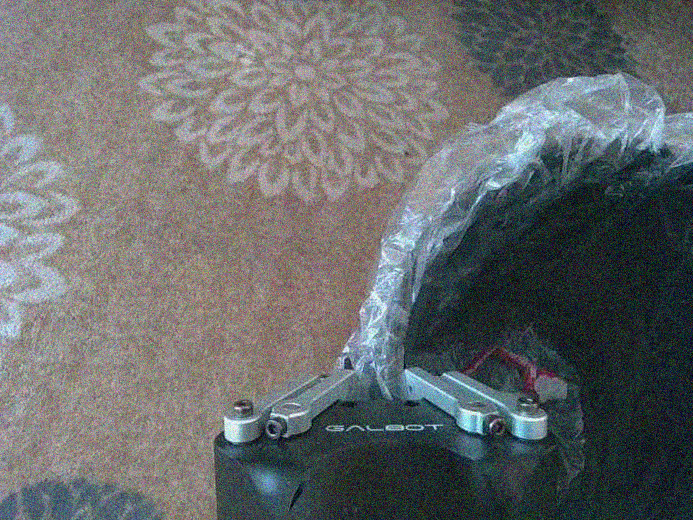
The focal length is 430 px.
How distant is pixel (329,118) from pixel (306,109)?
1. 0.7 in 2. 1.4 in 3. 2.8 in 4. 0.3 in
2.
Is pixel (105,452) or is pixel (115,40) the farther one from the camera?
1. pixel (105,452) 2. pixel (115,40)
2.
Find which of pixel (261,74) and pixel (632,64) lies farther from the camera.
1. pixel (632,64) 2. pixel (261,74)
1.
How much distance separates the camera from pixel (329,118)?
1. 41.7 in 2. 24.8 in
2.
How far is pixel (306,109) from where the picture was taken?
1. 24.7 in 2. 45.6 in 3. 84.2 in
1.
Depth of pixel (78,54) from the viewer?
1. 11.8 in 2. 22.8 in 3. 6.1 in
2.
